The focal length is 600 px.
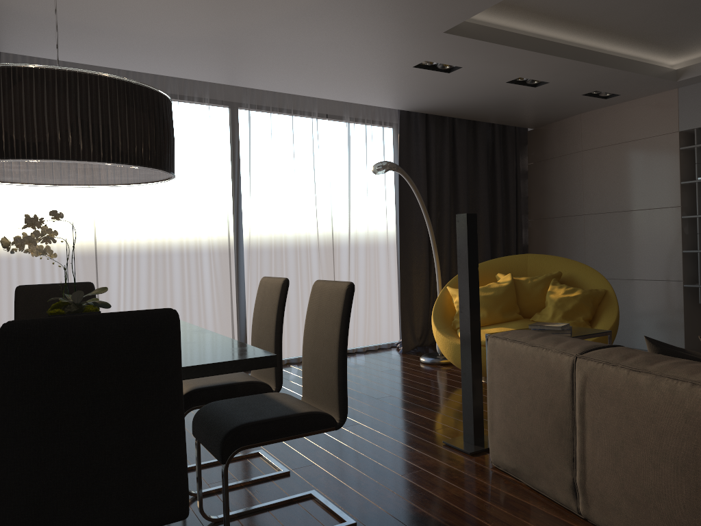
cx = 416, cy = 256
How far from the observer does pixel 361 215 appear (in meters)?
6.41

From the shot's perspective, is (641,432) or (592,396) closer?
(641,432)

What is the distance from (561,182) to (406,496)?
4.99 m

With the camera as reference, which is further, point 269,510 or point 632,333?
point 632,333

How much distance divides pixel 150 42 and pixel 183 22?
465 millimetres

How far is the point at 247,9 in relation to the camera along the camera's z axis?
11.4ft

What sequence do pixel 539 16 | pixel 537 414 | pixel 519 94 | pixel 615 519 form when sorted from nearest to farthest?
1. pixel 615 519
2. pixel 537 414
3. pixel 539 16
4. pixel 519 94

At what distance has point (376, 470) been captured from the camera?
2.97m

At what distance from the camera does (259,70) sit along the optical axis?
183 inches

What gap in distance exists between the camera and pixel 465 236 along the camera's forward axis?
3.25 m

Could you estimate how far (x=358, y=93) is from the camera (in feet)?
17.8

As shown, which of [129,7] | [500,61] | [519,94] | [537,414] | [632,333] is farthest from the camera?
[632,333]

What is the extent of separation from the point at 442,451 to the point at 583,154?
4321 millimetres

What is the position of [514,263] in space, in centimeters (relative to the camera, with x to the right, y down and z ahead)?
(89, 6, 551)

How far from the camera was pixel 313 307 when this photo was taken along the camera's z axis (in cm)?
262

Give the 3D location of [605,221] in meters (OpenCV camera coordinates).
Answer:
(1.99, -0.37, 6.35)

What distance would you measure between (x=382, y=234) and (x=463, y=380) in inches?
136

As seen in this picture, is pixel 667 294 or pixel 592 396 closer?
pixel 592 396

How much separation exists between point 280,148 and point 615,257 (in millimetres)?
3580

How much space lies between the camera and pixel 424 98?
5705 mm

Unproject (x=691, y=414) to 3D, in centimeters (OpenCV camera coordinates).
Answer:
(83, 48, 182)

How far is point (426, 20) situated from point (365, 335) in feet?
11.7

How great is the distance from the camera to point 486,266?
553 cm
